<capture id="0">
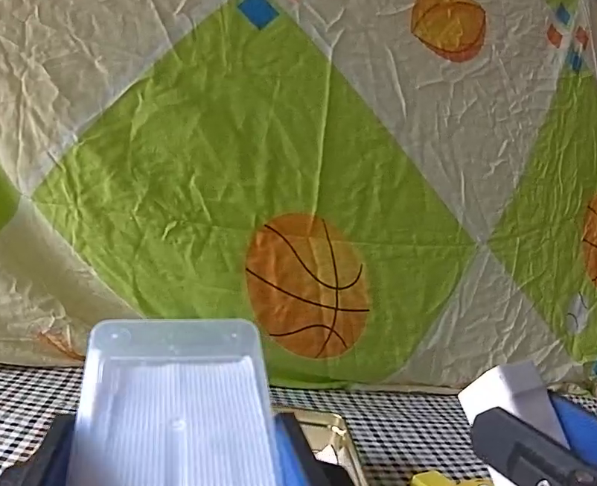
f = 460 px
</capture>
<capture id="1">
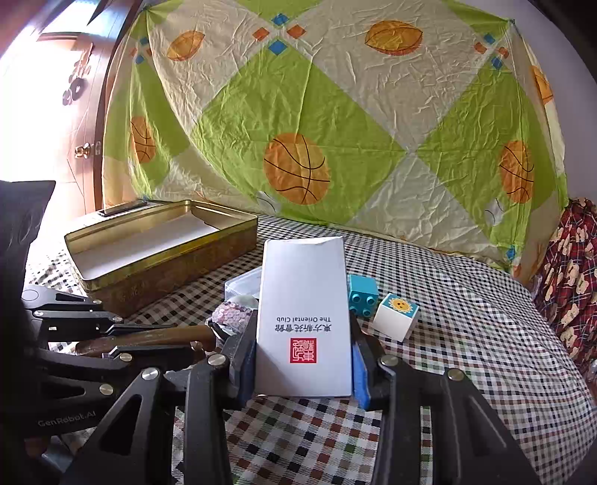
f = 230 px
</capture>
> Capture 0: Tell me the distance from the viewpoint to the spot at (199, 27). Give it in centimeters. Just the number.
45.5
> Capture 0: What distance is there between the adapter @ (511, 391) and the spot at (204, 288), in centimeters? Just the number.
37.7
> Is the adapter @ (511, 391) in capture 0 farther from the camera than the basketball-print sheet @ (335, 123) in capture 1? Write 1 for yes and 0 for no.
0
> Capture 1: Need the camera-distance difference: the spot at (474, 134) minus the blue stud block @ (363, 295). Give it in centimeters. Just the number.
11.4
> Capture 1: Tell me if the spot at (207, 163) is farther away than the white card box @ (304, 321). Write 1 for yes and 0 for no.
1
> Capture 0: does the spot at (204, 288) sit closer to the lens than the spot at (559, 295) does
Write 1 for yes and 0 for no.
1
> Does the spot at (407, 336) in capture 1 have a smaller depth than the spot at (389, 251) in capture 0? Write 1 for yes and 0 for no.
1
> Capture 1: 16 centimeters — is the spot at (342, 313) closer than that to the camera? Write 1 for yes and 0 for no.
1
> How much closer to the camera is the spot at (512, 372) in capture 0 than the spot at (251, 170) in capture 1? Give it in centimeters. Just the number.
35.3
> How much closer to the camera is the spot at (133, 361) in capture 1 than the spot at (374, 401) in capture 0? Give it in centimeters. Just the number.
45.5
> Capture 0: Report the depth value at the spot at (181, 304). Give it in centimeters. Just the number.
47.7
